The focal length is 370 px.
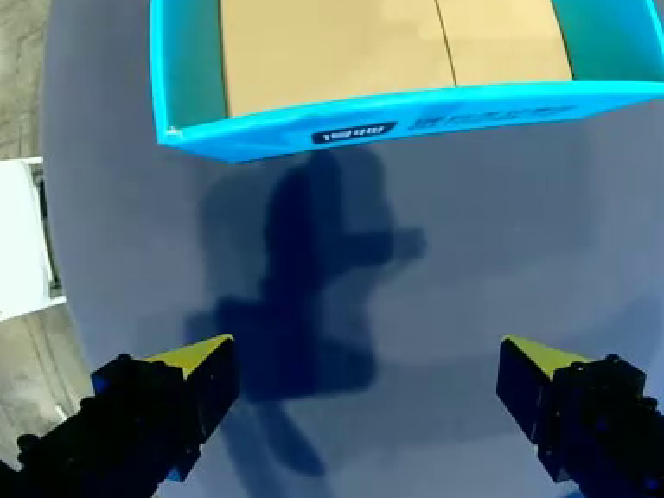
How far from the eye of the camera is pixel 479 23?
0.942ft

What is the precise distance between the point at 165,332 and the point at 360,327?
0.647 feet

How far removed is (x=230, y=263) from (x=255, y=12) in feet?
0.771

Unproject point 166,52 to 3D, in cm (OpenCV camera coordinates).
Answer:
(-9.8, -10.7, 17.1)

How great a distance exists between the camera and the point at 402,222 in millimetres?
324

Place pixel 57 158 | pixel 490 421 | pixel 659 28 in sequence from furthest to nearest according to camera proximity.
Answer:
pixel 490 421 > pixel 57 158 > pixel 659 28

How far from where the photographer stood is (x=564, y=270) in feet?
1.100

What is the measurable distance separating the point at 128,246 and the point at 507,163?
38.0cm

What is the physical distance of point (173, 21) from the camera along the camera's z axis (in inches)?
7.03

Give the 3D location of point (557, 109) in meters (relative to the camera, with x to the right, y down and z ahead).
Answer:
(0.175, -0.105, 0.230)

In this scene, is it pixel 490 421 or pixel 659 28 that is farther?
pixel 490 421

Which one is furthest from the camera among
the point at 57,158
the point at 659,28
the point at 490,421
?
the point at 490,421

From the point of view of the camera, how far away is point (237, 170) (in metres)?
0.314

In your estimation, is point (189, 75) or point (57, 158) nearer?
point (189, 75)

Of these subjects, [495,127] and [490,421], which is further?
[490,421]

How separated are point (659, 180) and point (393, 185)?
359mm

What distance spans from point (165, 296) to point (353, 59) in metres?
0.287

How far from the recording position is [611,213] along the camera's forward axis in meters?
0.326

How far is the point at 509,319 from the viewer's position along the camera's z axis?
34.3 centimetres

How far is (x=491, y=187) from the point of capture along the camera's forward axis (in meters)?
0.319

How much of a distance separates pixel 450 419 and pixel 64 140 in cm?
51.6

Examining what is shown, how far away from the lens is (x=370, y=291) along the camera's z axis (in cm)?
33.5

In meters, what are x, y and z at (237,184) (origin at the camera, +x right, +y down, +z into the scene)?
(-0.085, -0.056, 0.316)
